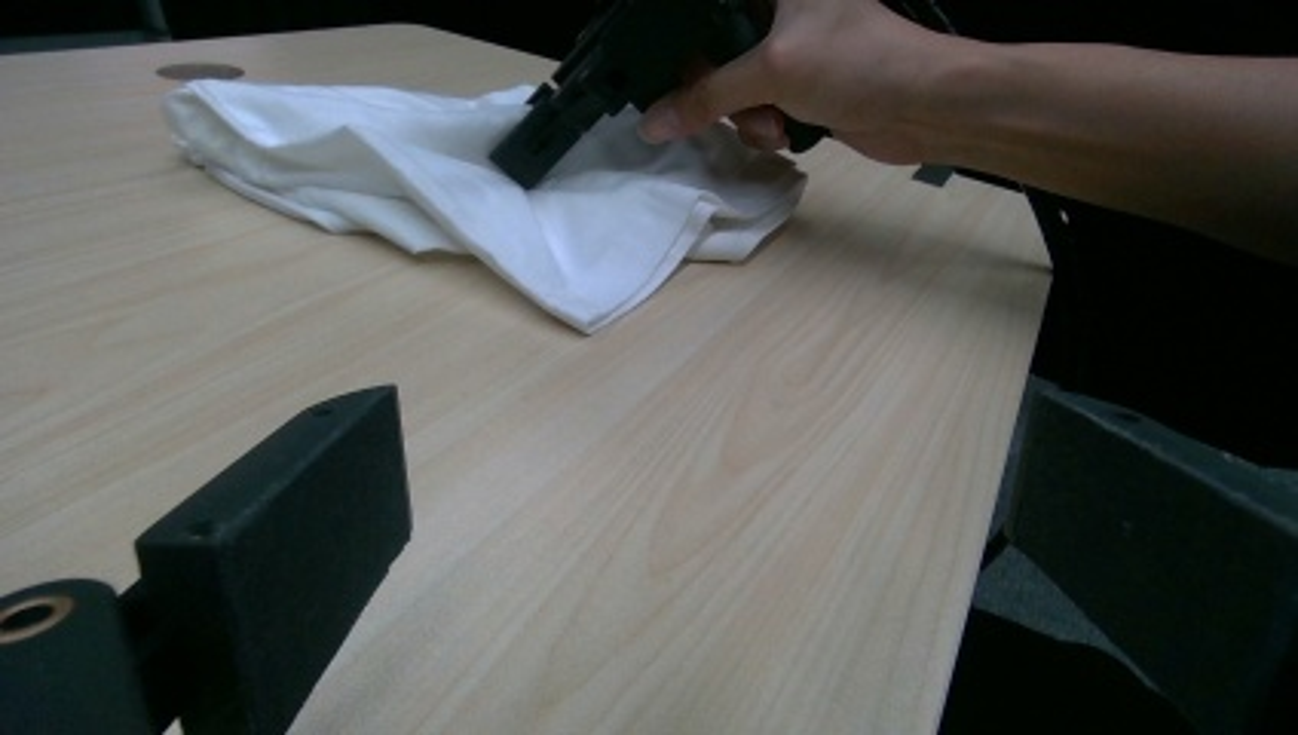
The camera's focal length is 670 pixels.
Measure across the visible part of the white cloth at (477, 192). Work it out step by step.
Real span ≈ 27.6 cm
Opposite edges: (174, 131), (753, 249)
Apparent span = √((753 − 174)² + (249 − 131)²) = 591 px
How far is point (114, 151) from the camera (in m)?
0.323
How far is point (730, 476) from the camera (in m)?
0.191
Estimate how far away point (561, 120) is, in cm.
29.8
